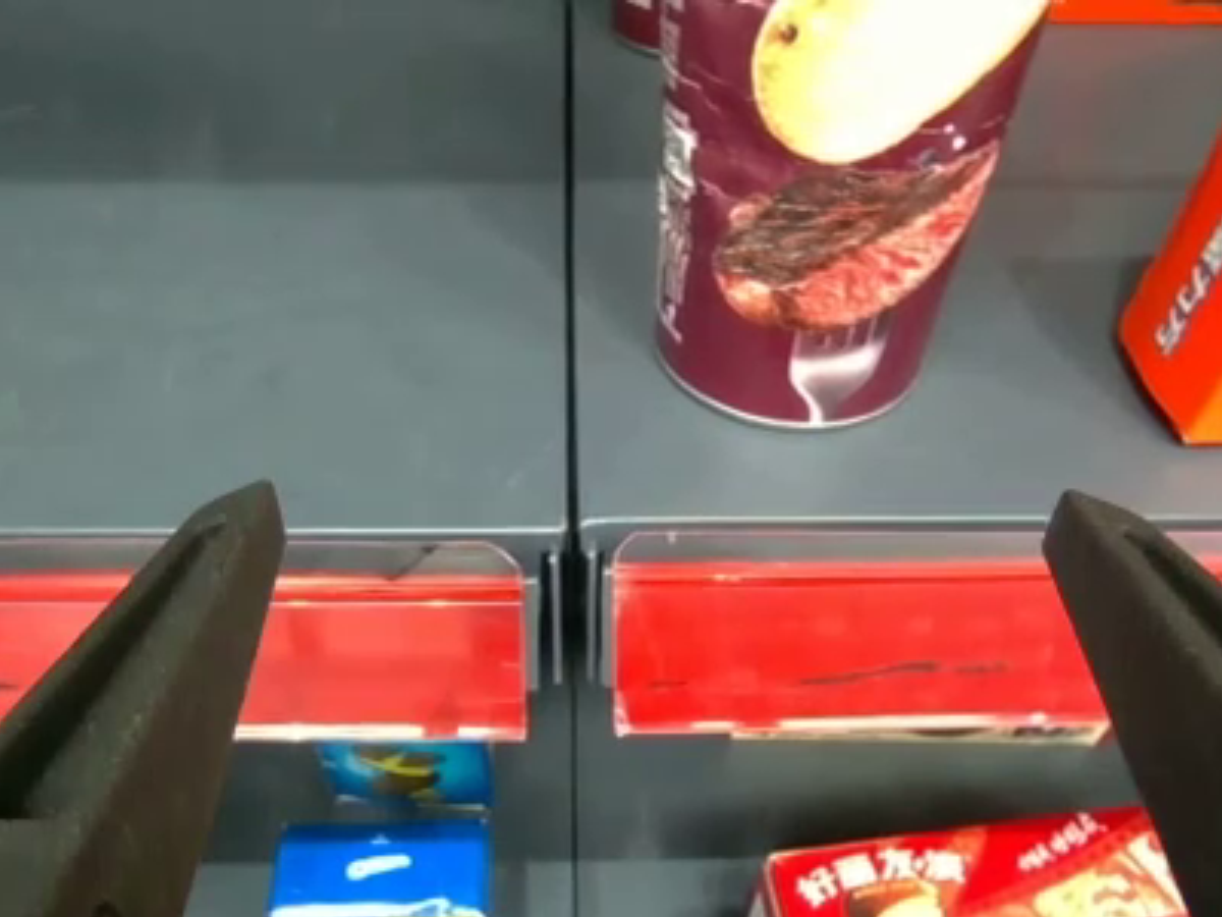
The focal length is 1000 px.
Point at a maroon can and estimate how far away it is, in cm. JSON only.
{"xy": [838, 96], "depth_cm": 17.4}
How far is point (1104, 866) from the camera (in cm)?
47.1
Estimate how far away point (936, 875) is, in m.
0.470
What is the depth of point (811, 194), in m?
0.190
